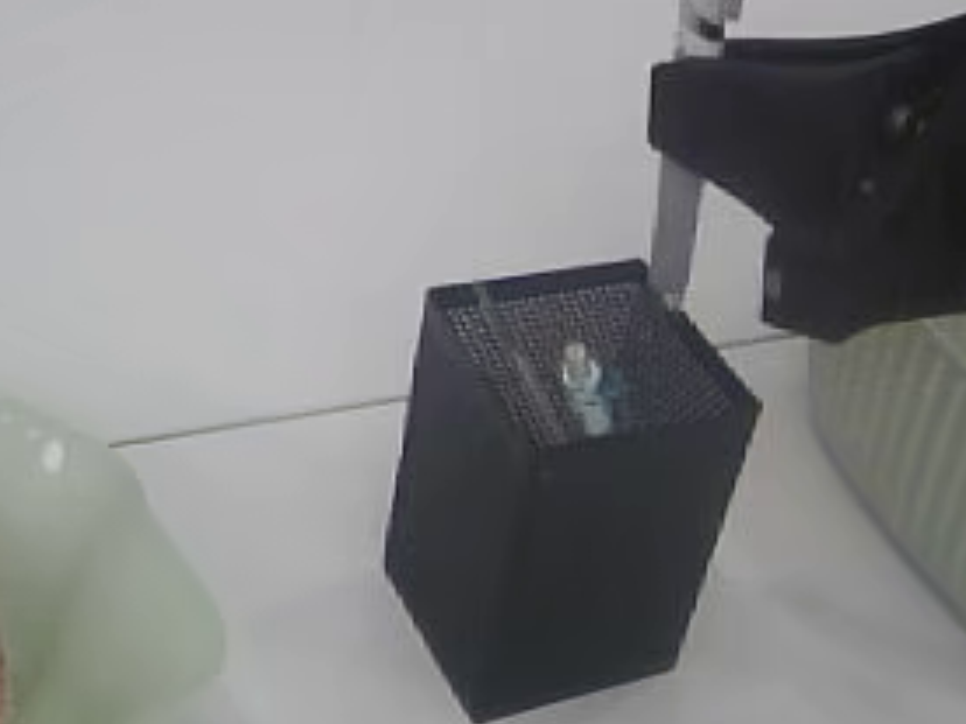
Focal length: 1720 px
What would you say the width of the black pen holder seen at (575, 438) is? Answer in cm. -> 9.5
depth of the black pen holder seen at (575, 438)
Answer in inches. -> 17.3
